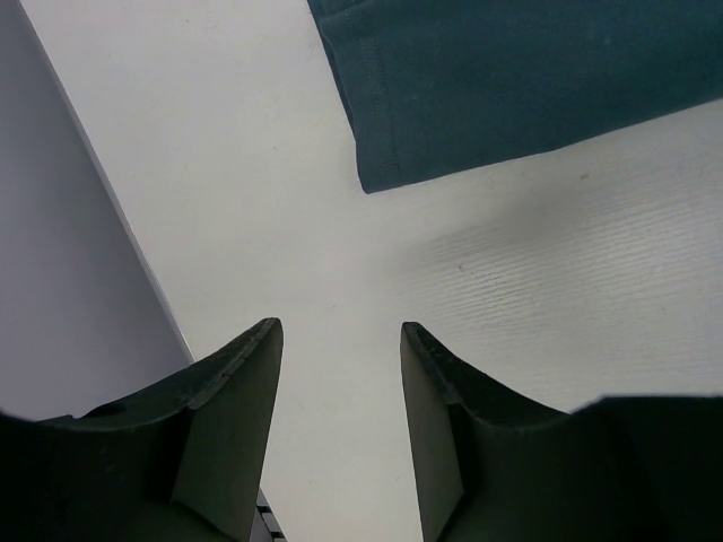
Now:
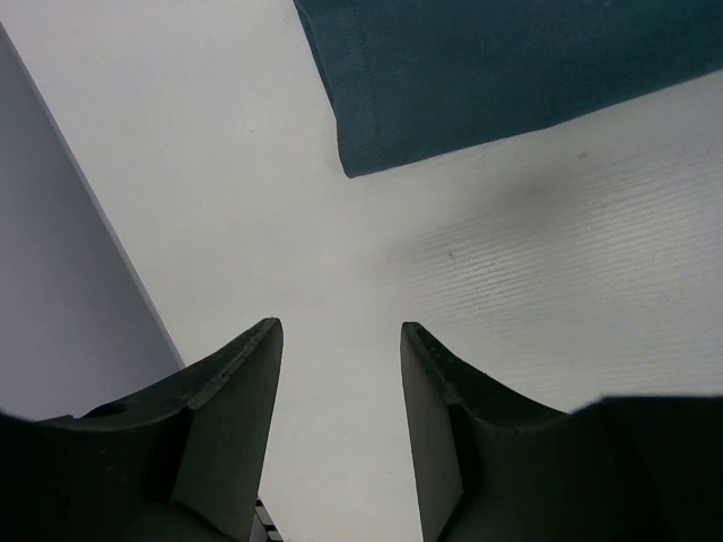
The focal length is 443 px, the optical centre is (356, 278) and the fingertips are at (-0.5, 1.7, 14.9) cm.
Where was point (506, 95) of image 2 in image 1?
[515, 120]
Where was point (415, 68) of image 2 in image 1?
[430, 94]
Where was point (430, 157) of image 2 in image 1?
[444, 175]
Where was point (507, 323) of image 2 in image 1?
[513, 333]
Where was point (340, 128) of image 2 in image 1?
[359, 147]
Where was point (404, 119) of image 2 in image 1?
[420, 140]
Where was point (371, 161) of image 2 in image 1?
[388, 178]
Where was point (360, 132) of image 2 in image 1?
[378, 151]
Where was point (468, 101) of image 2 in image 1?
[479, 124]
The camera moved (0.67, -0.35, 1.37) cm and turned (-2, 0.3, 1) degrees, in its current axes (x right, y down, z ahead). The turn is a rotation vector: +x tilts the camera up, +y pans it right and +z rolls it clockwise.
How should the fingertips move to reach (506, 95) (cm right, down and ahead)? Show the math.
In image 1: (515, 120)
Lens distortion: small
Without the rotation = (515, 120) rotated by (2, -0.3, -1) degrees = (512, 100)
Parallax in x = 512 - 506 = 6 px, too small to triangulate
Estimated depth ~ 18.3 cm
Right of the camera = (x - centre x) * depth / focal length = (506 - 356) * 18.3 / 443 = 6.2 cm
Down from the camera = (y - centre y) * depth / focal length = (95 - 278) * 18.3 / 443 = -7.6 cm
From the fingertips = (right, down, depth) - fingertips = (6.2, -7.6, 18.3) - (-0.5, 1.7, 14.9) = (6.7, -9.3, 3.4) cm
If I closed now, would that point be between the fingertips? no
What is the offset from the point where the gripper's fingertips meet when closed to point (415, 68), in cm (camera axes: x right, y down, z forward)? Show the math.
In image 1: (430, 94)
Lens distortion: small
Without the rotation = (430, 94) rotated by (2, -0.3, -1) degrees = (425, 74)
Parallax in x = 425 - 415 = 10 px
Pixels from centre = 425 - 356 = 69 px
Depth = (focal length * move right - pixels from centre * move ahead) / parallax = (443 * 0.67 - 69 * 1.37) / 10 = (296.81 - 94.53) / 10 = 202.28 / 10 = 20.2 cm
Right of the camera = (x - centre x) * depth / focal length = (415 - 356) * 20.2 / 443 = 2.7 cm
Down from the camera = (y - centre y) * depth / focal length = (68 - 278) * 20.2 / 443 = -9.6 cm
From the fingertips = (right, down, depth) - fingertips = (2.7, -9.6, 20.2) - (-0.5, 1.7, 14.9) = (3.2, -11.3, 5.3) cm
If I closed now, would that point be between the fingertips? no
